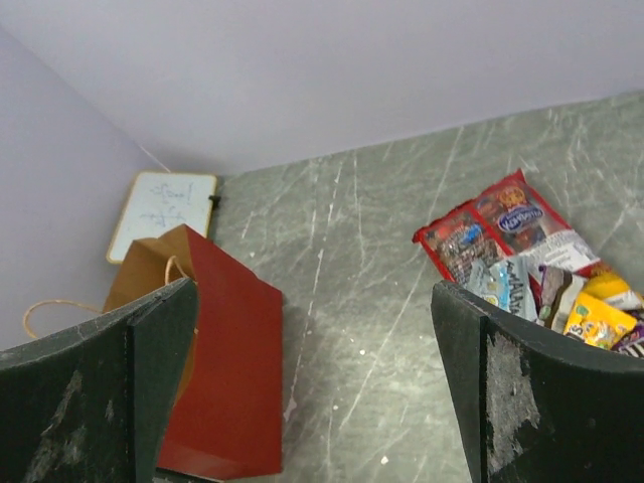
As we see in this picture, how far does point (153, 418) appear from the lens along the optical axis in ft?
0.366

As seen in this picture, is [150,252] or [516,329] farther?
[150,252]

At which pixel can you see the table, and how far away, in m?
(383, 332), 0.649 m

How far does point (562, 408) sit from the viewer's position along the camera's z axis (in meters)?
0.066

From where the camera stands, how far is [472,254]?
59.6cm

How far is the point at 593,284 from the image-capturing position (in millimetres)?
502

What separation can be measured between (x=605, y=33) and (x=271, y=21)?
1.805ft

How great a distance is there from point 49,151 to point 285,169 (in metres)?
0.524

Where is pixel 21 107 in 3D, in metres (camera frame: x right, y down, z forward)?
(-0.646, -0.276, 0.820)

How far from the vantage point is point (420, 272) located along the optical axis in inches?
26.70

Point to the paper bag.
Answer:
(226, 381)

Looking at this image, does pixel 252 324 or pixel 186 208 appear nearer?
pixel 252 324

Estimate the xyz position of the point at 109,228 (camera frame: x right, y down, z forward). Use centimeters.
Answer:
(-54.2, -2.4, 96.6)

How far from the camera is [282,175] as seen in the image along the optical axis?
3.257ft

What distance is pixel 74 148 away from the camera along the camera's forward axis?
90.9 centimetres

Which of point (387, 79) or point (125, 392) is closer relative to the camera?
point (125, 392)

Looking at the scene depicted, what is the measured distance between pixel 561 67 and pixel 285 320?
66.7 cm

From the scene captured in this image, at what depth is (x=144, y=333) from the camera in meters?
0.106

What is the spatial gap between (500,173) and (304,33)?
43.6 cm
